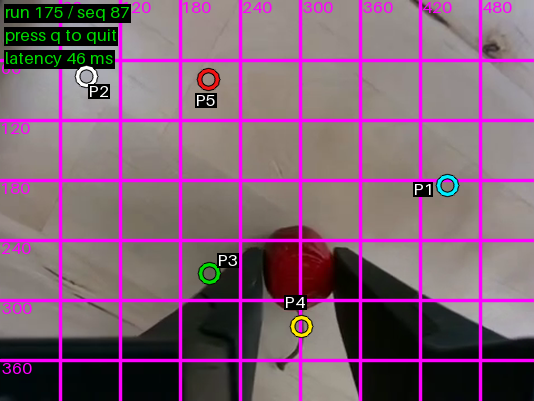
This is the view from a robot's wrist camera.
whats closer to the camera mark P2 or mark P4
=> Mark P2.
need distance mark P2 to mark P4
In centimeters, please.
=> 10 centimeters.
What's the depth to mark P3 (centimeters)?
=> 12 centimeters.
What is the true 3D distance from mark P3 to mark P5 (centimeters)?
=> 6 centimeters.
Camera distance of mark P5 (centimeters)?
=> 10 centimeters.
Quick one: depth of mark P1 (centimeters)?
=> 11 centimeters.
